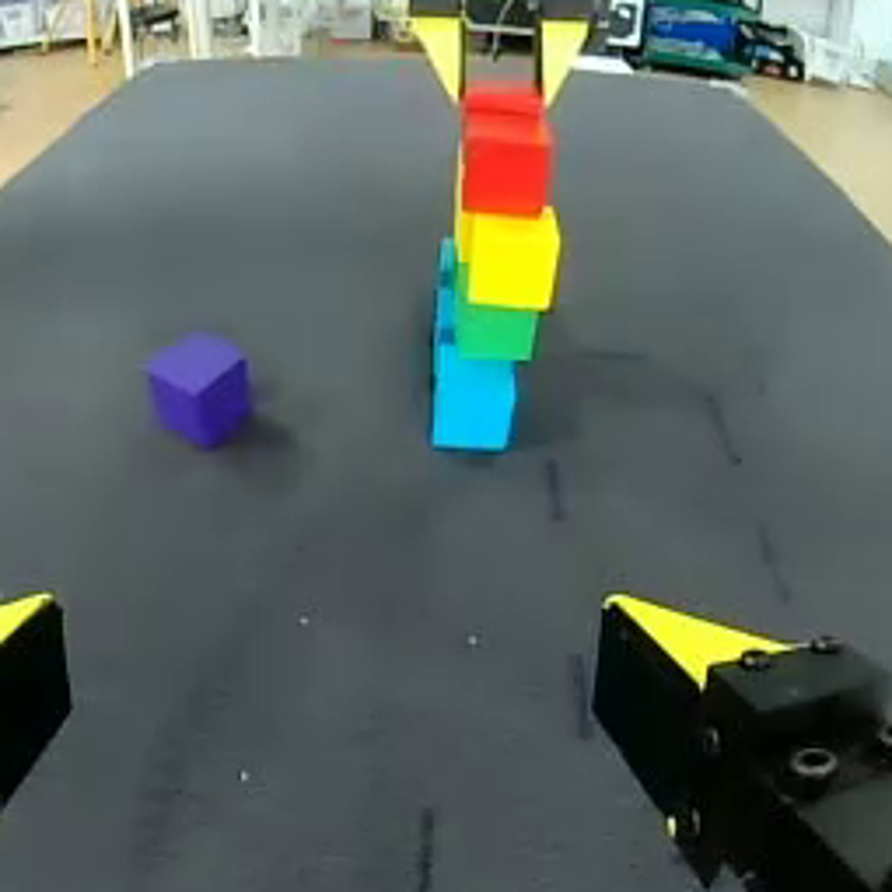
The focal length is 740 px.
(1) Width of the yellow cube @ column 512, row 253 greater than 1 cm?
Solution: Yep.
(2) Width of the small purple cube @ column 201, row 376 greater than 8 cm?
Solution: Nope.
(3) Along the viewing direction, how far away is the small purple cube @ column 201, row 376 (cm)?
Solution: 28.5
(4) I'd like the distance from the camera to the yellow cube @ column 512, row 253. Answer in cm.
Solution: 25.7
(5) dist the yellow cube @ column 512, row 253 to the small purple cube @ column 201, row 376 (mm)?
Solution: 127
